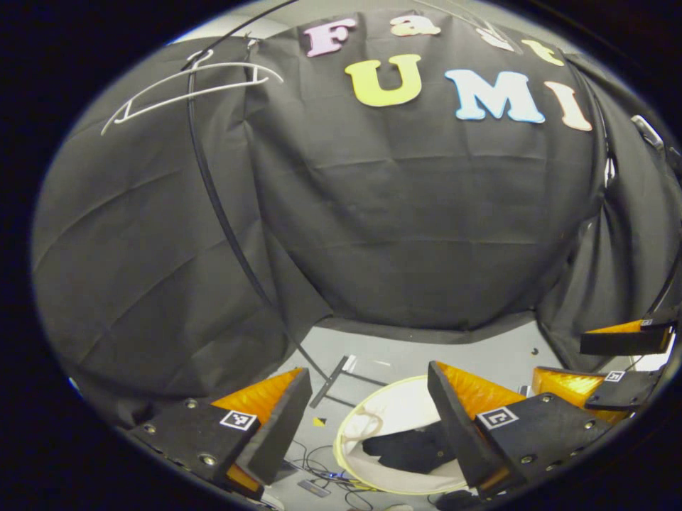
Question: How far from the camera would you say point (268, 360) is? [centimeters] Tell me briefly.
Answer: Looks like 106.5 centimeters.

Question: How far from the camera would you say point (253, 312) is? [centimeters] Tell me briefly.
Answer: Looks like 97.6 centimeters.

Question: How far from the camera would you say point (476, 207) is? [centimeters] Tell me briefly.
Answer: Looks like 67.6 centimeters.

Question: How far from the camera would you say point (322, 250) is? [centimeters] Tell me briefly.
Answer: Looks like 101.6 centimeters.

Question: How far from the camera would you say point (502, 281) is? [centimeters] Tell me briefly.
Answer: Looks like 74.7 centimeters.

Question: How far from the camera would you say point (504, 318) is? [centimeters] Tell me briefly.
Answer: Looks like 90.1 centimeters.

